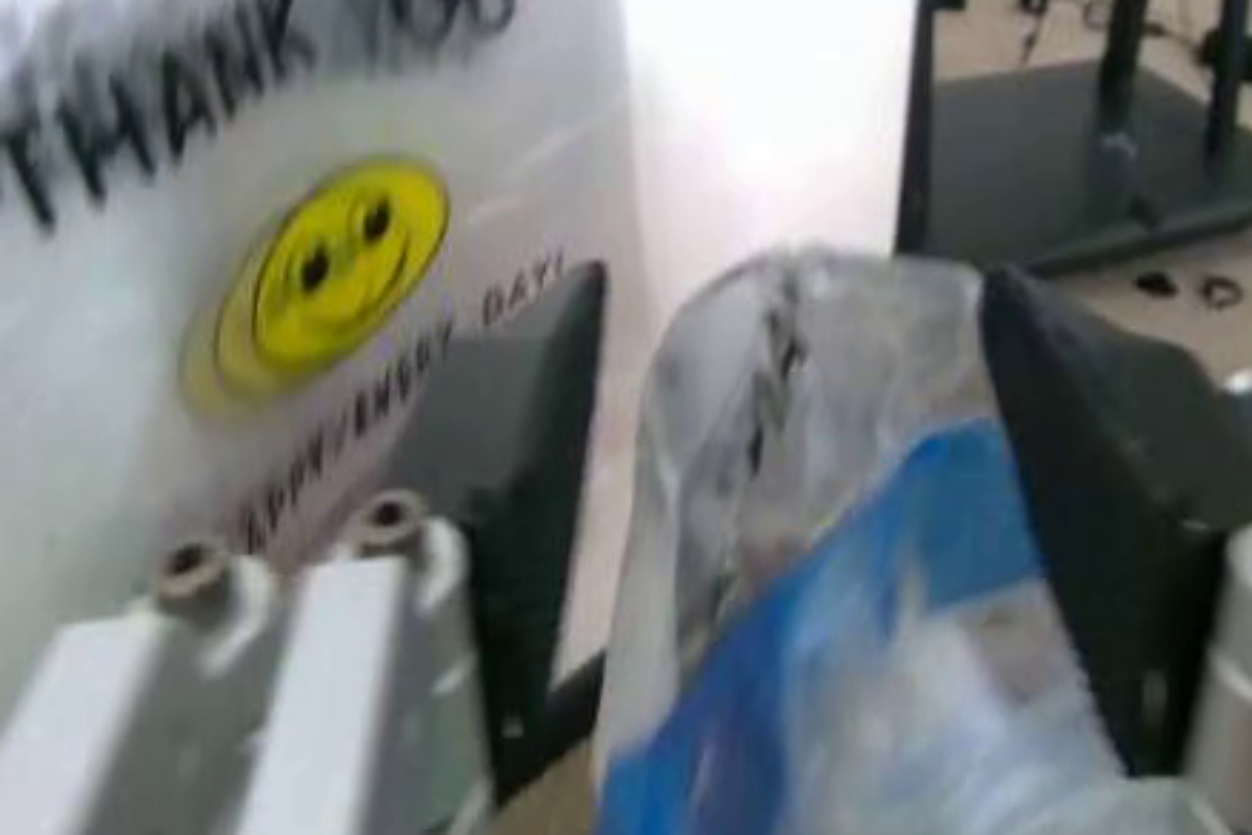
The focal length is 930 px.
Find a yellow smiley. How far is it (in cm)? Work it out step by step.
Position in the image: (335, 267)
Edges: (264, 235), (367, 339)
Apparent span = √((367 - 264)² + (339 - 235)²) = 146 px
Physical span ≈ 6.2 cm
Distance from the camera = focal length · physical span / apparent span = 930 · 6.2 / 146 = 39.5 cm
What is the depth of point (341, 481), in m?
0.44
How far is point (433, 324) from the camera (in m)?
0.47
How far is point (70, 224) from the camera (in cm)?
32.4
